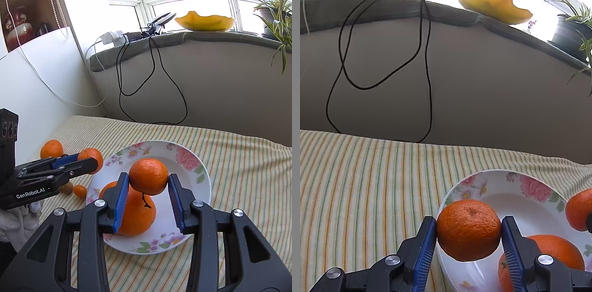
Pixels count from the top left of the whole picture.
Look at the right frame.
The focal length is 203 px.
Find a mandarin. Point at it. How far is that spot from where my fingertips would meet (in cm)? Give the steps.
Where the fingertips would meet: at (469, 221), depth ≈ 13.1 cm
Mandarin: at (469, 234), depth ≈ 10.3 cm
Ahead = object depth - fingertip depth = 10.3 - 13.1 = -2.8 cm
Right of the fingertips ≈ 0.0 cm
Down from the fingertips ≈ 0.0 cm
Distance = √(ahead² + right² + down²) = √((-2.8)² + 0.0² + 0.0²) = 2.8 cm
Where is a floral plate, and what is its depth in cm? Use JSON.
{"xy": [490, 182], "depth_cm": 22.2}
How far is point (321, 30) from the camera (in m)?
0.24
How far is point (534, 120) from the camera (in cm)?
52.8
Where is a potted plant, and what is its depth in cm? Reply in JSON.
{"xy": [589, 29], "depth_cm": 33.3}
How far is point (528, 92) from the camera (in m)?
0.46
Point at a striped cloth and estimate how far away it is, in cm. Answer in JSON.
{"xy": [341, 182], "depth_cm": 18.7}
